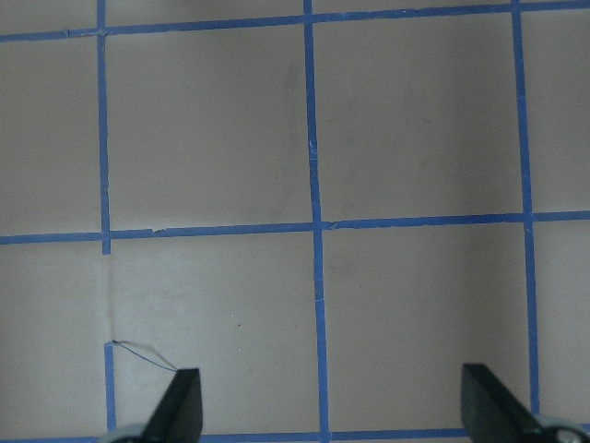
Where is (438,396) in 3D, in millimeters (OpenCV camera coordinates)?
(160, 198, 485)

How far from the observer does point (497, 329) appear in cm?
48.4

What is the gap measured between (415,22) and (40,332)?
1.854 feet

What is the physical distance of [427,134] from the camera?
489 millimetres

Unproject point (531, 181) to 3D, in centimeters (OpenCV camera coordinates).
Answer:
(26.5, -4.5, 48.4)

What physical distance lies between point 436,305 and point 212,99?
349 millimetres

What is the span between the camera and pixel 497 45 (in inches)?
19.18

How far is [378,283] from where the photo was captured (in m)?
0.489

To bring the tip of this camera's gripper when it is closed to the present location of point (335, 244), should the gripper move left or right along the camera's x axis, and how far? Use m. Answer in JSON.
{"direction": "right", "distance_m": 0.032}

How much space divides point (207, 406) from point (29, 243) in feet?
0.928

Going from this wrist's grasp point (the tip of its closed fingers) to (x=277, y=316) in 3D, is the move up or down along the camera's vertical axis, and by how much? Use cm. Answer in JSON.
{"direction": "down", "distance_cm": 5.1}

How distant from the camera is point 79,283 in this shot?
500 mm

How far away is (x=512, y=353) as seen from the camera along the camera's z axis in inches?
19.02

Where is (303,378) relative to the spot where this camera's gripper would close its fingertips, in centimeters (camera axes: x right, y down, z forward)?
(-0.4, 12.2, 33.1)

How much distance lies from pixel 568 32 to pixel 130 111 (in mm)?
511

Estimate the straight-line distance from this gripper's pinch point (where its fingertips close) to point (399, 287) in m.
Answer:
0.345

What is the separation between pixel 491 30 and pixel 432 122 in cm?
12.4

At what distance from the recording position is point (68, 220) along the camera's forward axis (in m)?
0.501

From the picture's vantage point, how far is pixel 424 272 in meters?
0.487

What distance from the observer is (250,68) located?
1.627 ft

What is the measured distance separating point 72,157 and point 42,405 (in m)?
0.294

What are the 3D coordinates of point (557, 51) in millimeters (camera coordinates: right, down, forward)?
(296, -194, 485)
